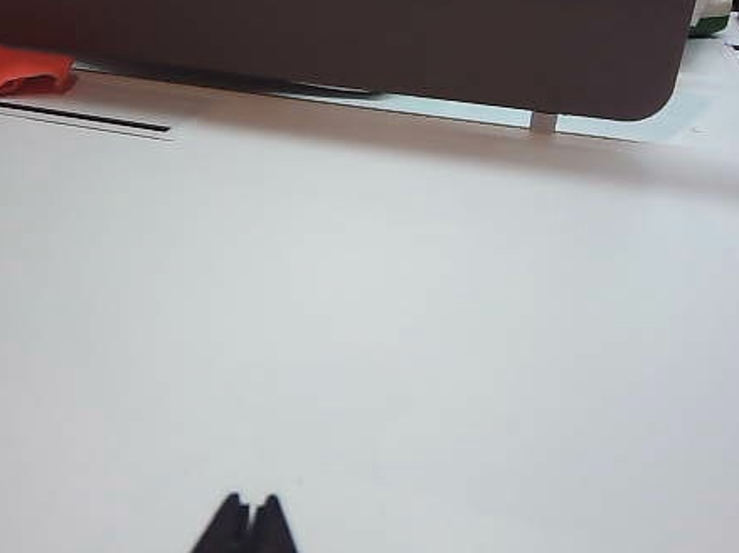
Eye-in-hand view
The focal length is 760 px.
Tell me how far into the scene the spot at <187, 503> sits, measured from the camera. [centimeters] ~30.9 centimeters.
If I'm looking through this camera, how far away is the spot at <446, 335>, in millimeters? ~422 millimeters.
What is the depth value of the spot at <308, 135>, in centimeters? ~68.0 centimeters.
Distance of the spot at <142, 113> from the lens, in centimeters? ~70.7 centimeters.
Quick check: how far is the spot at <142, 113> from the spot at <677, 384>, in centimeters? ~52.4 centimeters.
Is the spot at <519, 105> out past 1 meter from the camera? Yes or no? No.
